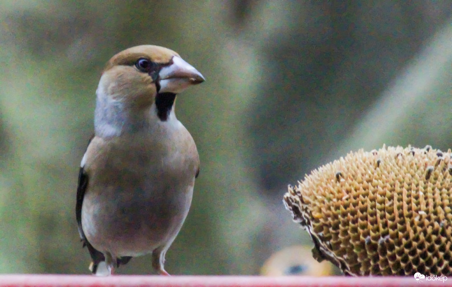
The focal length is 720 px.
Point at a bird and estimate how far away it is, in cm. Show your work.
Position in the image: (137, 160)
Opposite edges: (113, 273), (153, 46)
Apparent size = √((153 - 113)² + (273 - 46)²) = 230 px
Actual size ≈ 14.0 cm
Distance = focal length · actual size / apparent size = 720 · 14.0 / 230 = 43.8 cm
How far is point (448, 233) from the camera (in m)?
0.368
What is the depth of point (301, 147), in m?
0.611
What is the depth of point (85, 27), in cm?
63.4
